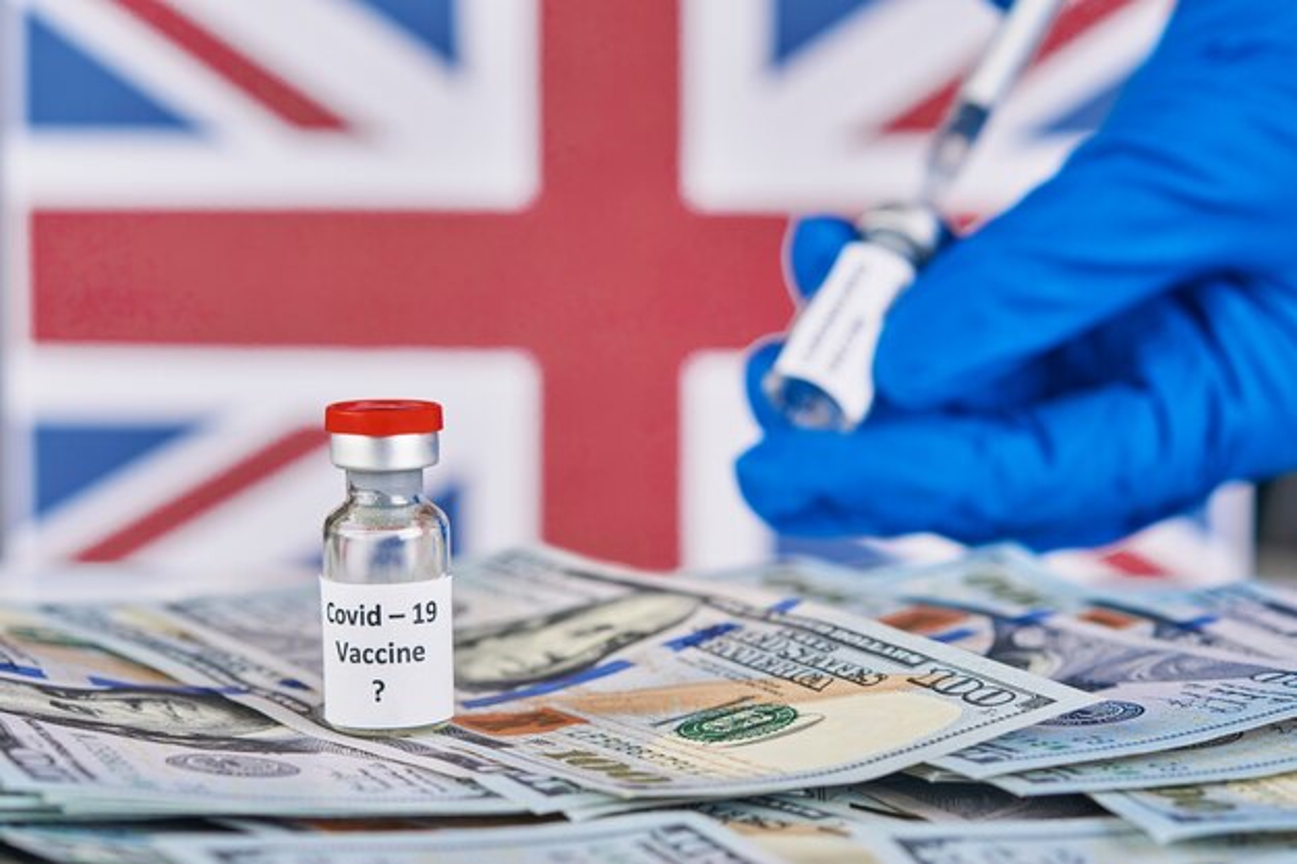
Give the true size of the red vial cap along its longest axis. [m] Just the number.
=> 0.012
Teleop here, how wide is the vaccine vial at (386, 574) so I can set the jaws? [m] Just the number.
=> 0.014
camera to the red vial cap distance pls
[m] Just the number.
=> 0.282
